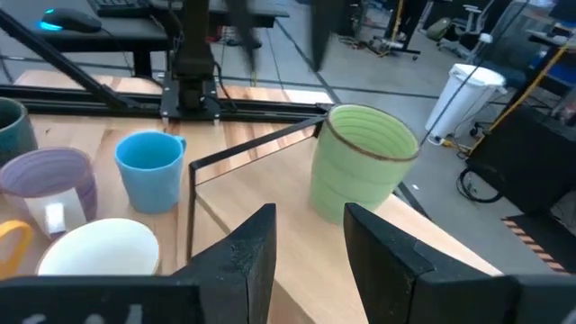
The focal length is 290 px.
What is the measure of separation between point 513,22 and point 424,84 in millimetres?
1087

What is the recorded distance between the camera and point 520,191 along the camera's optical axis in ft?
6.874

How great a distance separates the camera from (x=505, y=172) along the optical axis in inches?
84.63

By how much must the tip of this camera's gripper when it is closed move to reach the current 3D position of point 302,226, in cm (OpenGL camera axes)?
(0.7, -4.6, -19.0)

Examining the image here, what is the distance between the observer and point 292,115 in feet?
2.417

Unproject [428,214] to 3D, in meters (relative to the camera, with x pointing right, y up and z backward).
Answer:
(0.938, -0.332, -1.898)

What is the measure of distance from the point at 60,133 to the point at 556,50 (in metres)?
3.066

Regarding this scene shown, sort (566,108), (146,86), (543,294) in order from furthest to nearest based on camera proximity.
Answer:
(566,108)
(146,86)
(543,294)

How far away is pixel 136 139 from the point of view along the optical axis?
16.92 inches

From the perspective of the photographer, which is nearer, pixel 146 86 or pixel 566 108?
pixel 146 86

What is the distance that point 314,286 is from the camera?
0.253 m

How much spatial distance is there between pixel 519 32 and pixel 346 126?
12.204 ft

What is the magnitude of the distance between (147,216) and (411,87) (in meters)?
3.823

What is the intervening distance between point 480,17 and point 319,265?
5902 mm

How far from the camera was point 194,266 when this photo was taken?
6.1 cm

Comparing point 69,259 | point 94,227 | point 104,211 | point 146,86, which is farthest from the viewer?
point 146,86

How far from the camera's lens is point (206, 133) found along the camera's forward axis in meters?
0.629

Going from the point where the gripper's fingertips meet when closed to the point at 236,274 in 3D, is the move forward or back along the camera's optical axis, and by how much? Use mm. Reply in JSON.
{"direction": "back", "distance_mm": 52}

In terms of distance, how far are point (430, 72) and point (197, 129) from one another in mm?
4532

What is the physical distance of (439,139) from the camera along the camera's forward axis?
2726 millimetres

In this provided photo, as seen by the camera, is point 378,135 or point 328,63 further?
point 328,63

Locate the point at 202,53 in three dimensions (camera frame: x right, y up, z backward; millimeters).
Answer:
(-160, 212, -555)

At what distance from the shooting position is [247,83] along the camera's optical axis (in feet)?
9.215

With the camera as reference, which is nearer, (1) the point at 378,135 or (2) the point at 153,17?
(1) the point at 378,135

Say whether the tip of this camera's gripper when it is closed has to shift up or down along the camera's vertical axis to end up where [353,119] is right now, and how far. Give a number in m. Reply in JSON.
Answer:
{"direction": "up", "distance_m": 0.065}

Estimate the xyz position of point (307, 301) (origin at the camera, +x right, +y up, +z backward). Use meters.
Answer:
(0.018, -0.115, -0.242)

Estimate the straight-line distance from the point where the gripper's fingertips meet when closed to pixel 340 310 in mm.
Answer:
172
